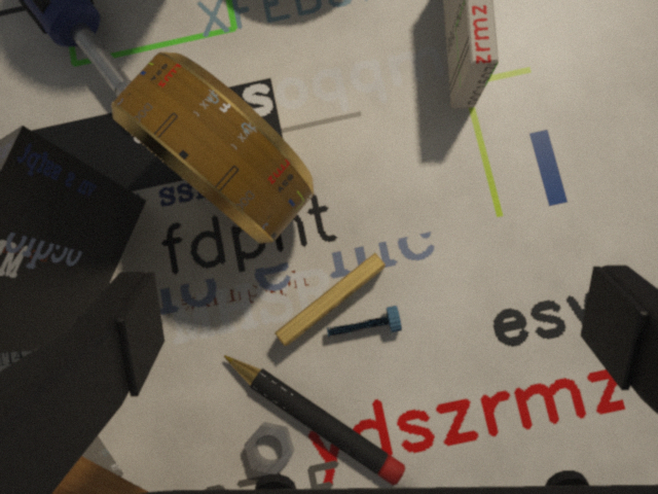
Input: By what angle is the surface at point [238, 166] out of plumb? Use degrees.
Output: 55°
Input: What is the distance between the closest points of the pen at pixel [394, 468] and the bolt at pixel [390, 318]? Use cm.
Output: 2.8cm
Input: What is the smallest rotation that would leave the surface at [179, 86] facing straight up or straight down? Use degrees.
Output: 14°
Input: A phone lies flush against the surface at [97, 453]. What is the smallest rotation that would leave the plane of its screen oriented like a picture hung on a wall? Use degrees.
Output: 0°
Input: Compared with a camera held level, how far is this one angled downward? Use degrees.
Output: 81°
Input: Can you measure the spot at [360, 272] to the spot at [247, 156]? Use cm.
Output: 8.1cm
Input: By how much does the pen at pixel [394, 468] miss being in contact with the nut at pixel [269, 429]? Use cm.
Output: 0.6cm
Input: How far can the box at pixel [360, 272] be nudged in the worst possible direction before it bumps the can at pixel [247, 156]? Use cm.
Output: 3.3cm
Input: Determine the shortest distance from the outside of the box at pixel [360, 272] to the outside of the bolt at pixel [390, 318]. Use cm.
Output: 0.5cm
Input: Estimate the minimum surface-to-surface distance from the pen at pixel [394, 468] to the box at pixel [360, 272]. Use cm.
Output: 1.5cm
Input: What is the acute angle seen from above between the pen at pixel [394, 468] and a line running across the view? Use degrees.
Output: 33°
